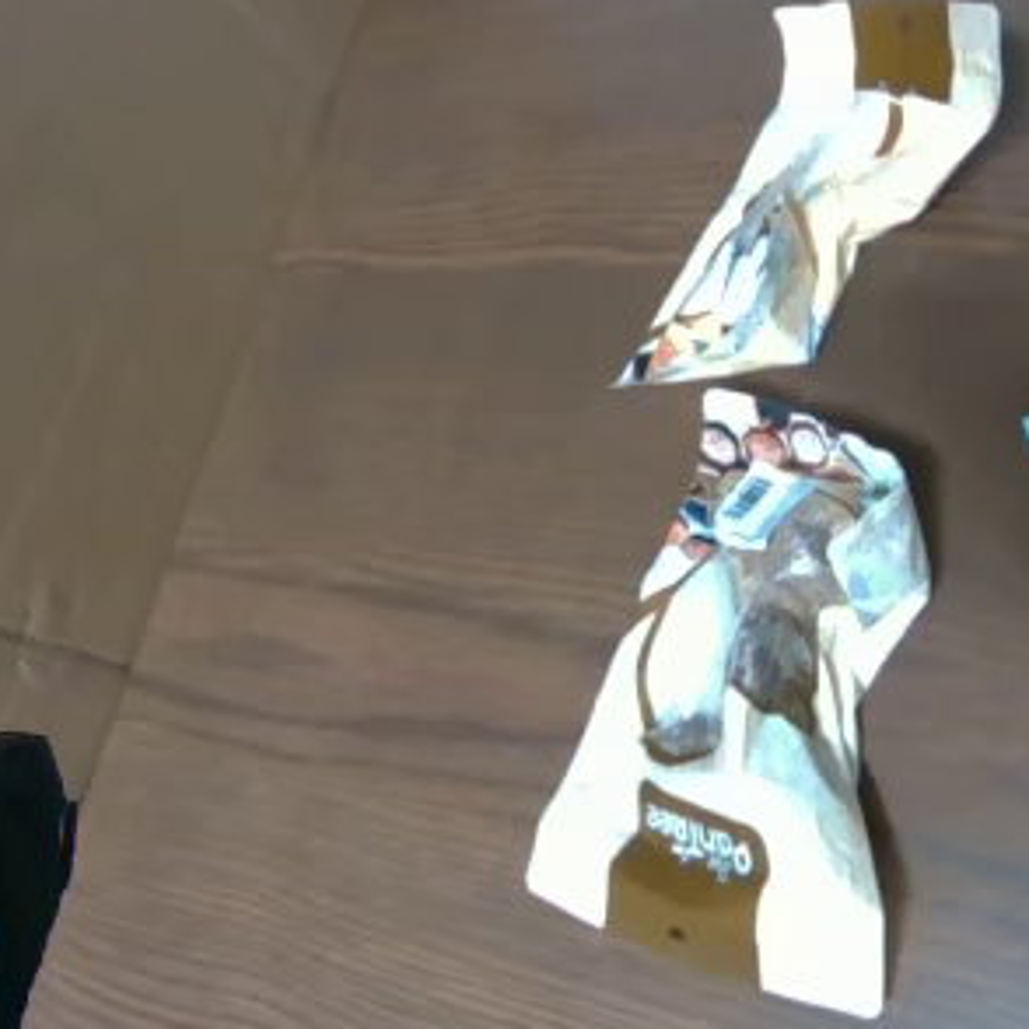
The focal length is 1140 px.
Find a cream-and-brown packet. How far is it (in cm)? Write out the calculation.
Position in the image: (887, 106)
Edges: (756, 366), (912, 2)
Size in pixels = √((912 − 756)² + (366 − 2)²) = 396 px
Real size ≈ 17.7 cm
Depth = focal length × real size / size in pixels = 1140 × 17.7 / 396 = 51.0 cm
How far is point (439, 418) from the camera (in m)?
0.600
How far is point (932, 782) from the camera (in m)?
0.421
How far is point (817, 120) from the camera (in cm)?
52.2
